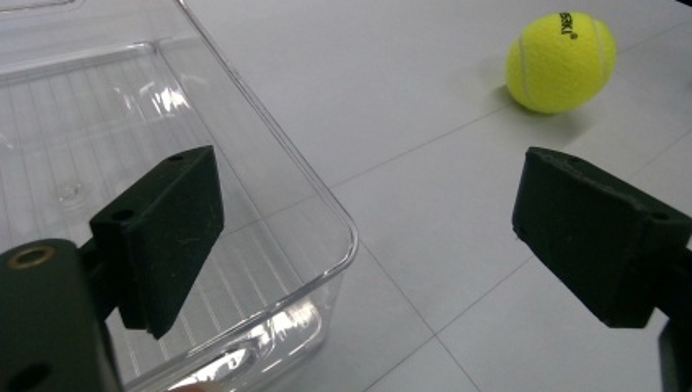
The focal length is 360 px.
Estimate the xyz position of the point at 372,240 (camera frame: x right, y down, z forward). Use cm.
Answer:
(1.3, 2.2, 17.8)

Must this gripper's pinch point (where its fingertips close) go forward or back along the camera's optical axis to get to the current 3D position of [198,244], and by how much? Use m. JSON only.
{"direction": "back", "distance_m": 0.021}

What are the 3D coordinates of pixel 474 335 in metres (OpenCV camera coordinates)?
(0.056, 0.061, 0.155)

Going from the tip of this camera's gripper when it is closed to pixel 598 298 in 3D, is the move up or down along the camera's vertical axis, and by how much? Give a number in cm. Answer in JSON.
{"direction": "down", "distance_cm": 2.6}

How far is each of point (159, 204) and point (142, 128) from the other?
0.169 metres

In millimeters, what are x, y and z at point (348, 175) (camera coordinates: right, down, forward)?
(1, -12, 203)

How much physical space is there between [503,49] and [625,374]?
0.884 feet

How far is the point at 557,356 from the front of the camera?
0.154 metres

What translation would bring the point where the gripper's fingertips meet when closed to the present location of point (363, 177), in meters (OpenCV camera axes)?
(0.005, -0.006, 0.096)

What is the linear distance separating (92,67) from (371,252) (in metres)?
0.230

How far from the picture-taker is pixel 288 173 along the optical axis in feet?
0.653

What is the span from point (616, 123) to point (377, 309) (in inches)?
9.79

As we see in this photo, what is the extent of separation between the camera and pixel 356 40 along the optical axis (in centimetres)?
30.0

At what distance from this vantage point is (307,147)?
0.699 feet

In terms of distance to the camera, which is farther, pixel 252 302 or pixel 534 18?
pixel 534 18

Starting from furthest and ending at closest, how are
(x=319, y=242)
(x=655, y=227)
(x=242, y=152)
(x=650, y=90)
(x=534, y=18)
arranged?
(x=534, y=18)
(x=650, y=90)
(x=242, y=152)
(x=319, y=242)
(x=655, y=227)

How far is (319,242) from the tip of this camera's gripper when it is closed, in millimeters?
74

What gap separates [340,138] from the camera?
0.221m

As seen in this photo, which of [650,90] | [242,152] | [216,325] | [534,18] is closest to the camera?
[216,325]

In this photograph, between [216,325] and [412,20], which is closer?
[216,325]

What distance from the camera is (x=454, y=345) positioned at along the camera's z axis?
151 mm

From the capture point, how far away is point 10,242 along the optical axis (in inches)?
6.13

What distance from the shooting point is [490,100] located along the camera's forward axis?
0.268 meters

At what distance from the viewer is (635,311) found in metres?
0.069

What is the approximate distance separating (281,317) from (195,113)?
0.471ft

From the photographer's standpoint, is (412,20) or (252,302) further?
(412,20)
